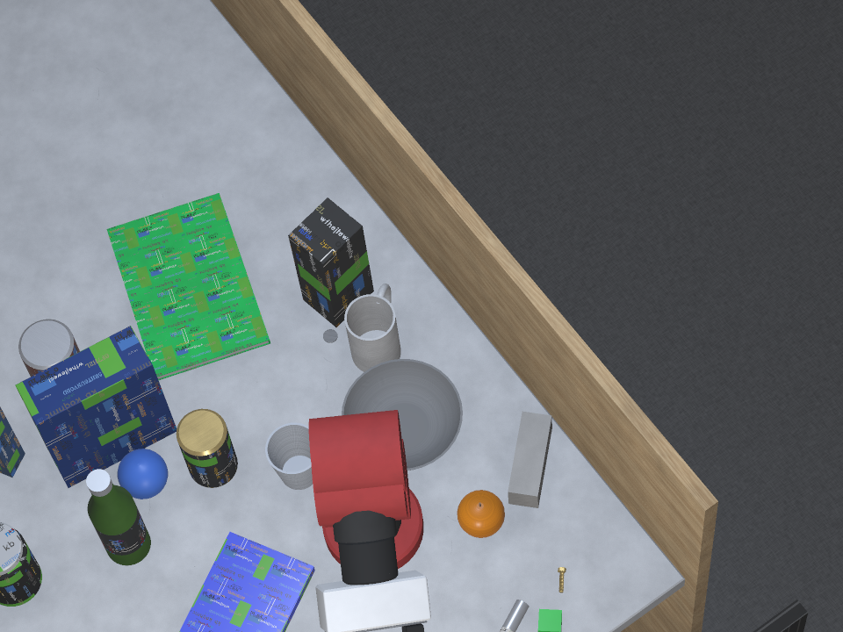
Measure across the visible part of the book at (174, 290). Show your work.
True span ≈ 16.2 cm
Opposite edges: (131, 305), (244, 268)
Apparent span = √((244 − 131)² + (305 − 268)²) = 119 px
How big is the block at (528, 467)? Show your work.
True span ≈ 12.3 cm
Opposite edges: (522, 505), (538, 413)
Apparent span = √((538 − 522)² + (505 − 413)²) = 93 px
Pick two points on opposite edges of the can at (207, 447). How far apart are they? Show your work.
True span ≈ 6.2 cm
Opposite edges: (184, 456), (230, 440)
Apparent span = √((230 − 184)² + (456 − 440)²) = 49 px
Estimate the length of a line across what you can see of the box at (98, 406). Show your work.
True span ≈ 16.4 cm
Opposite edges: (41, 436), (156, 377)
Apparent span = √((156 − 41)² + (436 − 377)²) = 129 px
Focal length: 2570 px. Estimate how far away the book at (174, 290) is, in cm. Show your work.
Distance from the camera = focal length × true span / apparent span = 2570 × 16.2 / 119 = 349.9 cm
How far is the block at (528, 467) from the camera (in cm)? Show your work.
Distance from the camera = focal length × true span / apparent span = 2570 × 12.3 / 93 = 339.9 cm
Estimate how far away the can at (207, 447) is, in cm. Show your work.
Distance from the camera = focal length × true span / apparent span = 2570 × 6.2 / 49 = 325.2 cm
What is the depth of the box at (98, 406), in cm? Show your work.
Distance from the camera = focal length × true span / apparent span = 2570 × 16.4 / 129 = 326.7 cm
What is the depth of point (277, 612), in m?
3.315
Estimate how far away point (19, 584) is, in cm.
329.4
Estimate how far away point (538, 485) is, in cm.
333.8
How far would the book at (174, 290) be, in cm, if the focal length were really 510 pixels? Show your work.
Distance from the camera = focal length × true span / apparent span = 510 × 16.2 / 119 = 69.4 cm
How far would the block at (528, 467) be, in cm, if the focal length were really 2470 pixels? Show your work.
Distance from the camera = focal length × true span / apparent span = 2470 × 12.3 / 93 = 326.7 cm
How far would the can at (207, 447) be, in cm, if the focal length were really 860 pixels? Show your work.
Distance from the camera = focal length × true span / apparent span = 860 × 6.2 / 49 = 108.8 cm
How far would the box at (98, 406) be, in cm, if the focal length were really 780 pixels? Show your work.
Distance from the camera = focal length × true span / apparent span = 780 × 16.4 / 129 = 99.2 cm
